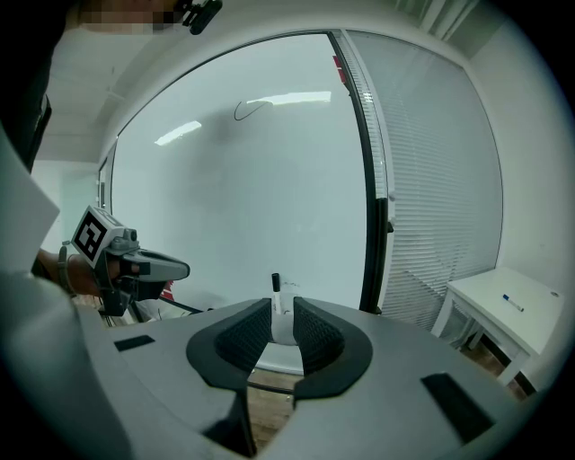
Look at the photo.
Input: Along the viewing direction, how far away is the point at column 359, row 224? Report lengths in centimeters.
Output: 24.8 centimeters
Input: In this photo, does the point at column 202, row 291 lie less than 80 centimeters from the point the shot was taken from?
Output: Yes
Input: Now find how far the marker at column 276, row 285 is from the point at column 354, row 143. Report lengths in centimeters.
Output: 34.1 centimeters
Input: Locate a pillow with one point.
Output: This photo doesn't show any pillow.
